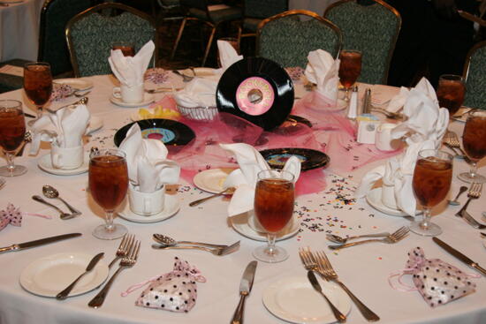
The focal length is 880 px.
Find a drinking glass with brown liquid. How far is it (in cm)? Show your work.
Location: (430, 186)
Endpoints: (424, 235), (436, 150)
Apparent size = √((436 − 424)² + (235 − 150)²) = 86 px
Real size ≈ 16.5 cm
Distance from the camera = focal length × real size ÷ apparent size = 880 × 16.5 ÷ 86 = 168.8 cm
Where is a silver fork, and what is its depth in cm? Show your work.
Location: (209, 250)
Endpoints: (152, 247), (237, 249)
Apparent size = √((237 − 152)² + (249 − 247)²) = 85 px
Real size ≈ 15.9 cm
Distance from the camera = focal length × real size ÷ apparent size = 880 × 15.9 ÷ 85 = 164.6 cm
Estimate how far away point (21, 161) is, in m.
2.018
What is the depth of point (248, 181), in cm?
172.9
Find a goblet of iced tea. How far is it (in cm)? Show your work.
Location: (273, 210)
Endpoints: (269, 262), (276, 170)
Apparent size = √((276 − 269)² + (262 − 170)²) = 92 px
Real size ≈ 16.6 cm
Distance from the camera = focal length × real size ÷ apparent size = 880 × 16.6 ÷ 92 = 158.8 cm
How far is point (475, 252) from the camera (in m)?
1.692
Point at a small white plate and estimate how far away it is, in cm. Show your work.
Location: (62, 275)
Endpoints: (19, 279), (107, 270)
Apparent size = √((107 − 19)² + (279 − 270)²) = 88 px
Real size ≈ 15.5 cm
Distance from the camera = focal length × real size ÷ apparent size = 880 × 15.5 ÷ 88 = 155.0 cm
